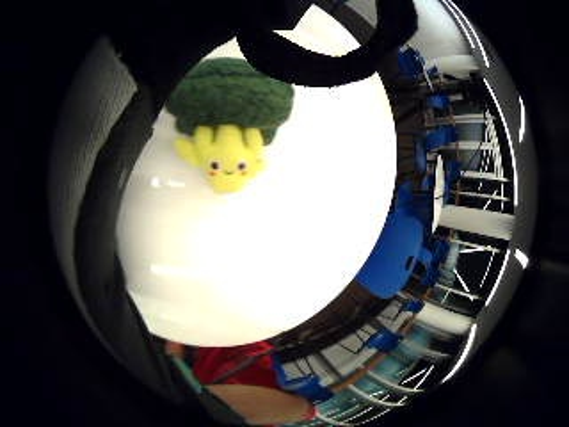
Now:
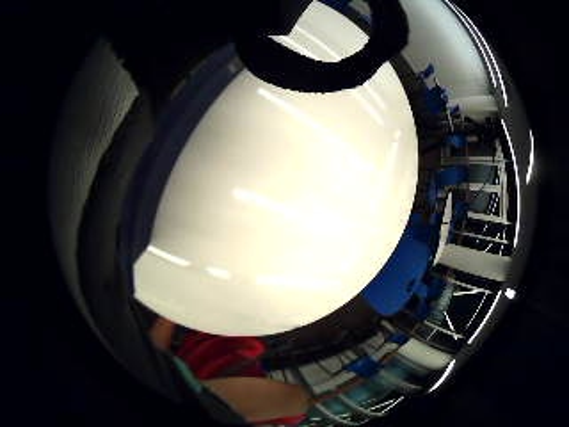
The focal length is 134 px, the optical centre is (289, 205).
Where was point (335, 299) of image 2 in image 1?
[318, 303]
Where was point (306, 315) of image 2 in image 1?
[290, 322]
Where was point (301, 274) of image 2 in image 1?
[267, 294]
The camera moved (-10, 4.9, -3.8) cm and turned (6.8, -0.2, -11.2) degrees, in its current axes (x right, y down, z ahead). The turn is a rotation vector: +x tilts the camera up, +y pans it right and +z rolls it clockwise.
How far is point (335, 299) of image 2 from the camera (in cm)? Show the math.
Match in image 1: (318, 303)
Lens distortion: too large to triangulate
Depth ≈ 30.3 cm
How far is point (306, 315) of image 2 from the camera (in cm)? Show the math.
Match in image 1: (290, 322)
Lens distortion: too large to triangulate
Depth ≈ 27.3 cm
